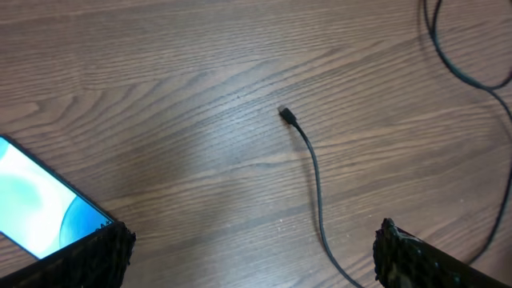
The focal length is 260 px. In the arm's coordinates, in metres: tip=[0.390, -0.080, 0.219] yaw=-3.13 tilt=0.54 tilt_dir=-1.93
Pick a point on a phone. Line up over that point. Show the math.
Phone: pixel (50, 216)
Spot straight below the gripper: (216, 180)
Offset right in the image ~ -0.172 m
Offset up in the image ~ -0.035 m
Image right, in the arm's axes = (cos(yaw), sin(yaw)) = (cos(-3.13), sin(-3.13)) = (-1.000, -0.012)
Image up, in the arm's axes = (-sin(yaw), cos(yaw)) = (0.012, -1.000)
Move = offset right * image right + offset up * image up = -0.172 * (-1.000, -0.012) + (-0.035) * (0.012, -1.000) = (0.172, 0.037) m
Target = tip + move = (0.390, -0.080) + (0.172, 0.037) = (0.562, -0.043) m
Length of the move = sqrt(0.172**2 + 0.037**2) = 0.176 m
Lined up already (within 0.02 m)? 0.176 >= 0.02, so no
